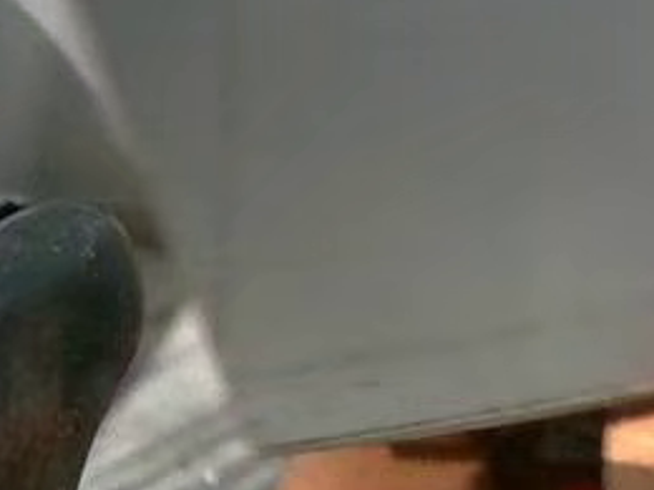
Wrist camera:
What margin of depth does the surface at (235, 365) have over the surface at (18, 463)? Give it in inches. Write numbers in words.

Thirty-one inches

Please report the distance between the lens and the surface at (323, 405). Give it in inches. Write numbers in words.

Thirty-five inches

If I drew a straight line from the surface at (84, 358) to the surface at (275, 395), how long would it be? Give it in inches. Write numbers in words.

Thirty-one inches

